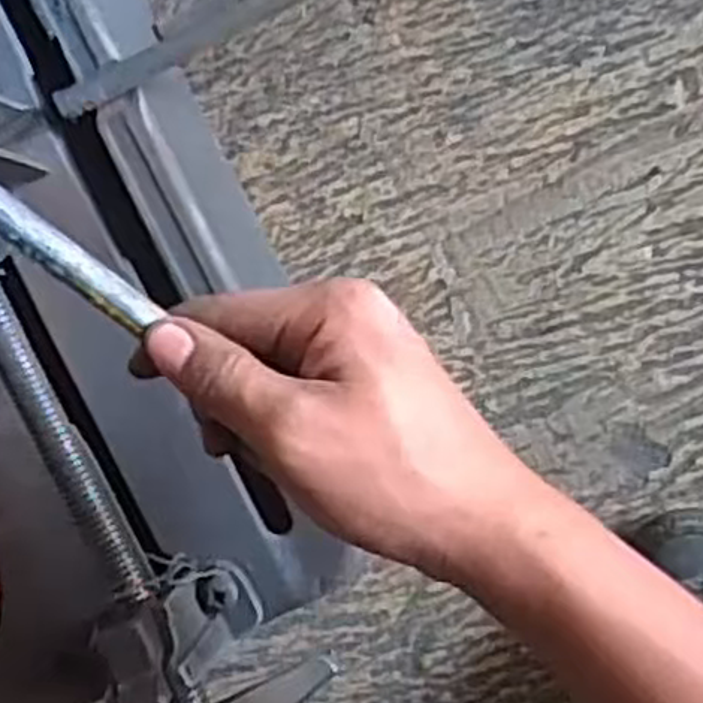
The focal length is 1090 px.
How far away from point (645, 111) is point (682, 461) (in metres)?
0.162

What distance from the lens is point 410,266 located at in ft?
1.703

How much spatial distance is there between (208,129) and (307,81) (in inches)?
2.06

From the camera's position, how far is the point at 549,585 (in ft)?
0.975

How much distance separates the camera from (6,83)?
1.536ft

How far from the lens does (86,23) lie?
459mm

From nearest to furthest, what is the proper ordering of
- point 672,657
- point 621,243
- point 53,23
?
point 672,657
point 53,23
point 621,243

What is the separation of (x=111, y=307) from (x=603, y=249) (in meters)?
0.263

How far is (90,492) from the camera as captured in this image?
443mm

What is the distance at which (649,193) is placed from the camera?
1.654ft

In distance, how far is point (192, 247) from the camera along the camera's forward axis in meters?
0.461

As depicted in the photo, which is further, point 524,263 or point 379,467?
point 524,263

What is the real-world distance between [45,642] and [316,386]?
0.826 feet

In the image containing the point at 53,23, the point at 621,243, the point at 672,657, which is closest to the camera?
the point at 672,657

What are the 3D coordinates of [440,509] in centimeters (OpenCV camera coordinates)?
(2.5, 4.4, 30.2)

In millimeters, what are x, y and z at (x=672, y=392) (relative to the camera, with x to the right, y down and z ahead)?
(148, 19, 507)

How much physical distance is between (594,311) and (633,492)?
0.086 metres

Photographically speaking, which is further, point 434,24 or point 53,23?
point 434,24

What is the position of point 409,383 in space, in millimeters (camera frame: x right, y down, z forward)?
(16, 9, 314)

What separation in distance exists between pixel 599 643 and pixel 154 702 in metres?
0.187

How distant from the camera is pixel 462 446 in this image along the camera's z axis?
0.313 m

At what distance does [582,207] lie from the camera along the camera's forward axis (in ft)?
1.663
